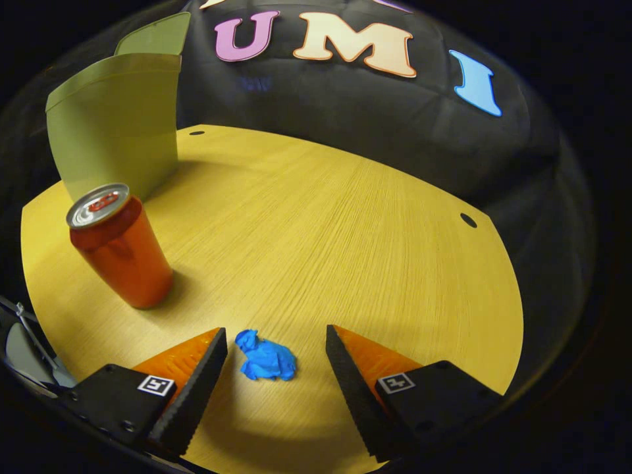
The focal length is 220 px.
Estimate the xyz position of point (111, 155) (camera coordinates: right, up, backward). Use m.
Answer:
(-0.251, 0.136, -0.164)

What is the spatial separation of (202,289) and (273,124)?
27.13 inches

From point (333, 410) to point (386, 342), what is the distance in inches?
3.47

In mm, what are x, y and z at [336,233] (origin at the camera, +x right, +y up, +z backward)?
(28, 6, -292)

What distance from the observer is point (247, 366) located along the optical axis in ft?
0.421

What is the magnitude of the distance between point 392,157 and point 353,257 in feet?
1.618

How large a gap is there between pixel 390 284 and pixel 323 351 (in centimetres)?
12.3

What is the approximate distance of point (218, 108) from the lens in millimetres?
647

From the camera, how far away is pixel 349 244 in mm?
280

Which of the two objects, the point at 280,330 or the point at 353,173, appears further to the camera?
the point at 353,173

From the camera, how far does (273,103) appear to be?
592mm

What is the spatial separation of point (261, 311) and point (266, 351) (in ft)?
0.150

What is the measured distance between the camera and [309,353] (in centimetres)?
15.5

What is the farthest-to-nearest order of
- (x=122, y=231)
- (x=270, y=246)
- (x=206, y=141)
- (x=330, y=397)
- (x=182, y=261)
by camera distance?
(x=206, y=141)
(x=270, y=246)
(x=182, y=261)
(x=330, y=397)
(x=122, y=231)

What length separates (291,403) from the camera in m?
0.115

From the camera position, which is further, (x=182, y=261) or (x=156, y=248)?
(x=182, y=261)

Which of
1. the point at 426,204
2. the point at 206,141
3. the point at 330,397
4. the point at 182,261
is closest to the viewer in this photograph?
the point at 330,397

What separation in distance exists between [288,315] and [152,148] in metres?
0.333

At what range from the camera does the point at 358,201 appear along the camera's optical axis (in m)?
0.380

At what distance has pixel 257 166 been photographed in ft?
1.380

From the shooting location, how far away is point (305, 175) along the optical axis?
1.389ft

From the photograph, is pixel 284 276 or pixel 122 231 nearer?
pixel 122 231

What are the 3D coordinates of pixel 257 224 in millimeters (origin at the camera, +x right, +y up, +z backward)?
(-74, 19, -272)
